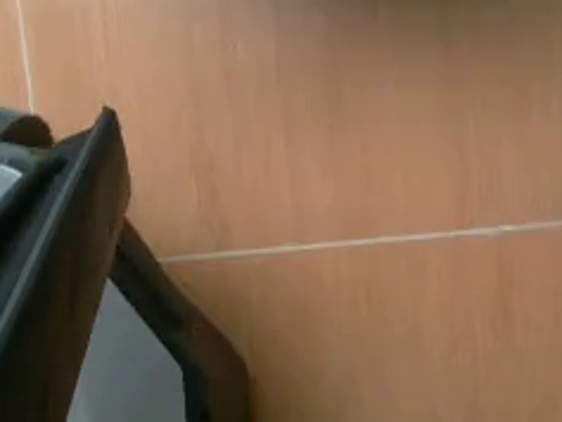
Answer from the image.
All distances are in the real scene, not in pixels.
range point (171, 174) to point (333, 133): 14.4 cm
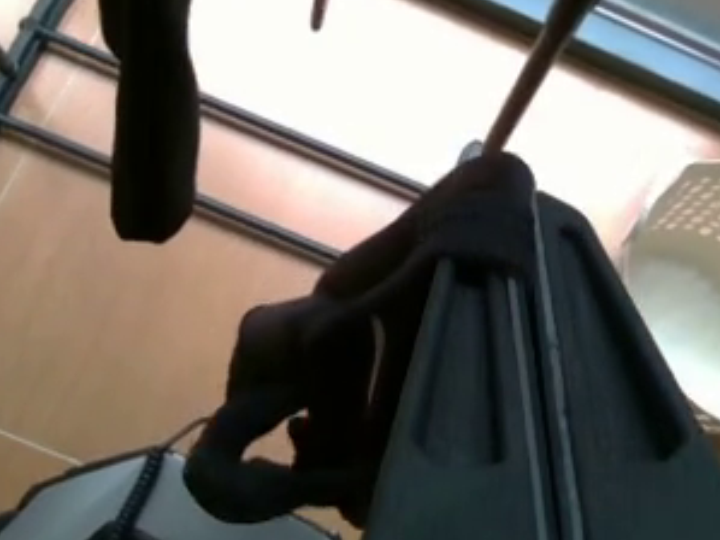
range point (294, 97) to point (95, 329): 48.8 cm
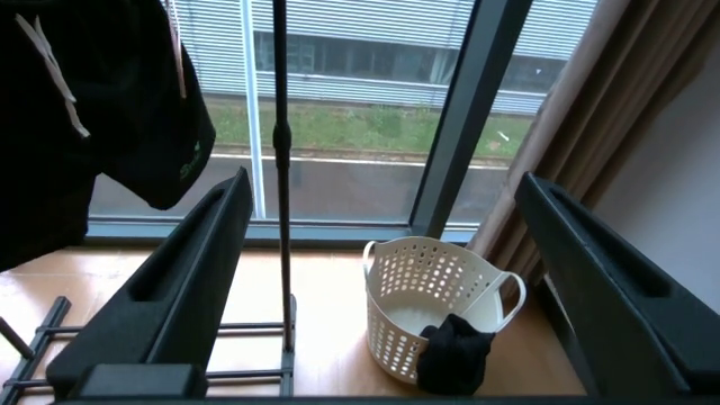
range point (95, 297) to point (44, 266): 24.4 cm
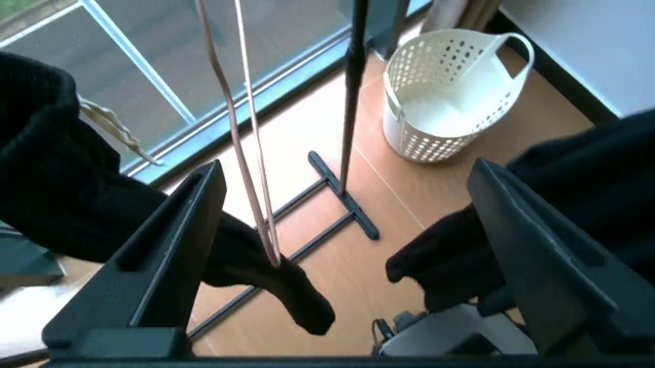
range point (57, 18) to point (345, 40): 94.9 cm
